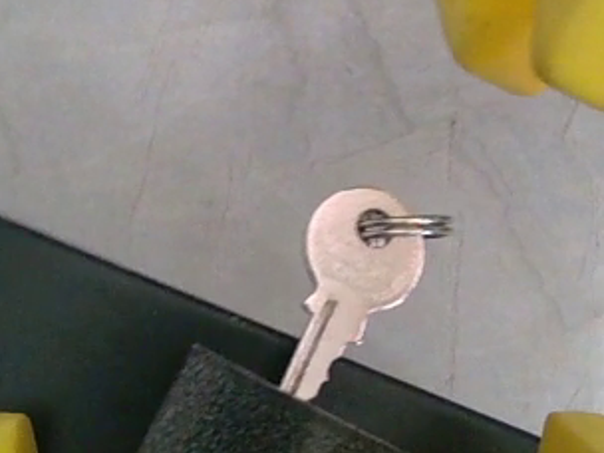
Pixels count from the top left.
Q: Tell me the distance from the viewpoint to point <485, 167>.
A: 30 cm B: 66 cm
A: A
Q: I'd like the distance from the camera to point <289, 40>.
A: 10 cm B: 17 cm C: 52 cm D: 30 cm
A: D
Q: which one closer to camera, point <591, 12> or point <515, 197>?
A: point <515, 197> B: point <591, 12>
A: B
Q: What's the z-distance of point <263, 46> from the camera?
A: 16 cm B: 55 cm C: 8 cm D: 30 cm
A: D
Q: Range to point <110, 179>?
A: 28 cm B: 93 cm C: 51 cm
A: A
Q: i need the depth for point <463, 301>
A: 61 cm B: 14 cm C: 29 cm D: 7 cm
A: C
